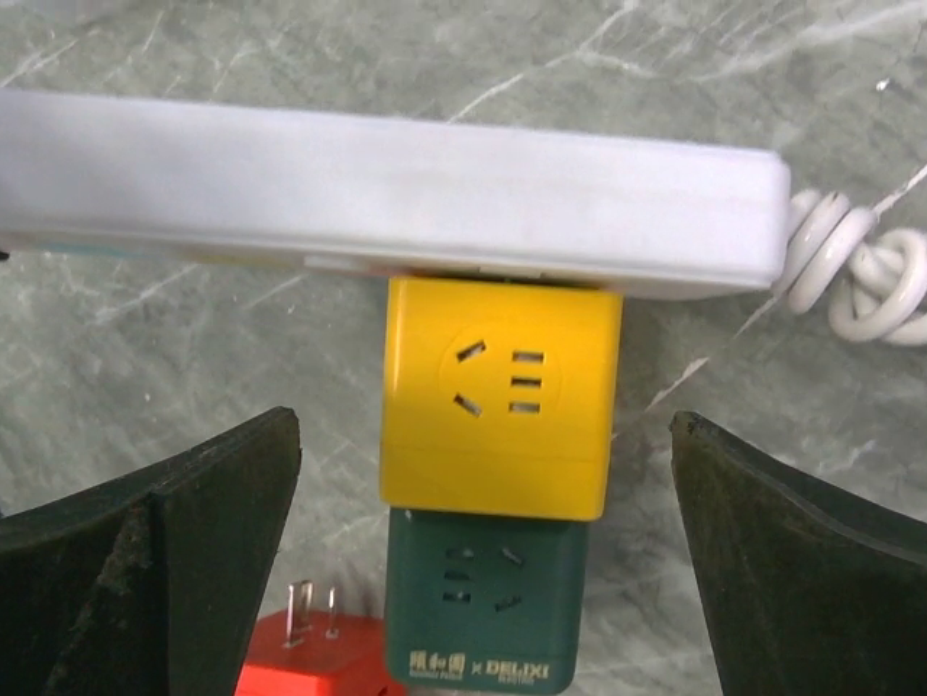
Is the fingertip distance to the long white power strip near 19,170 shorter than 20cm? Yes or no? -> Yes.
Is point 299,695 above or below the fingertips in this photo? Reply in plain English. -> Point 299,695 appears below the fingertips in the photo.
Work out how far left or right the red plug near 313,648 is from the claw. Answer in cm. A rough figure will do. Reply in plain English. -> Measured left/right from the fingertips, the red plug near 313,648 sits 6cm left.
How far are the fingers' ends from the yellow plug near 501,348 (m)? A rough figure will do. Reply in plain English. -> The gap from the gripper tips to the yellow plug near 501,348 is around 0.02m.
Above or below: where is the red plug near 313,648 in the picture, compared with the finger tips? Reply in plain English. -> The red plug near 313,648 appears below the finger tips in the picture.
